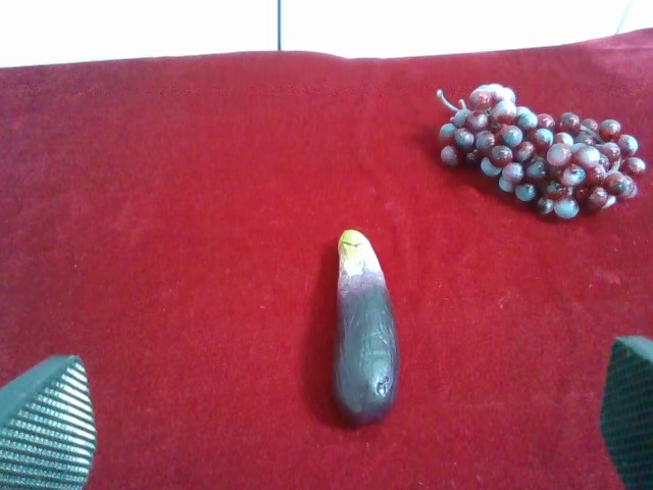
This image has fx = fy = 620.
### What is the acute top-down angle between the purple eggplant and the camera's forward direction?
3 degrees

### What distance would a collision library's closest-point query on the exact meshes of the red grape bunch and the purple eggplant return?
12.7 cm

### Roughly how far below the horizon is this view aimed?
51 degrees

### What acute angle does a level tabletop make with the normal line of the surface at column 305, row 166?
90 degrees

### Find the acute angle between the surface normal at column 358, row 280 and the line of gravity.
16 degrees

